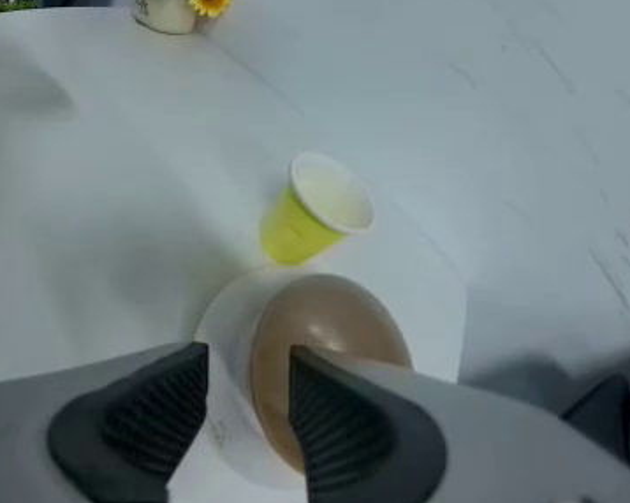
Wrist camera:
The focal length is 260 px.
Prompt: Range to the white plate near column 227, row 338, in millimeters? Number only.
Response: 161

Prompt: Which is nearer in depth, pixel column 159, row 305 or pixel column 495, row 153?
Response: pixel column 159, row 305

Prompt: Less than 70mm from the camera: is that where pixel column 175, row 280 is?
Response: No.

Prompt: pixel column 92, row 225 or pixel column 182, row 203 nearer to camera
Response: pixel column 92, row 225

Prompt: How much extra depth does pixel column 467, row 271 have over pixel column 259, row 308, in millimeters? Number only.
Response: 232

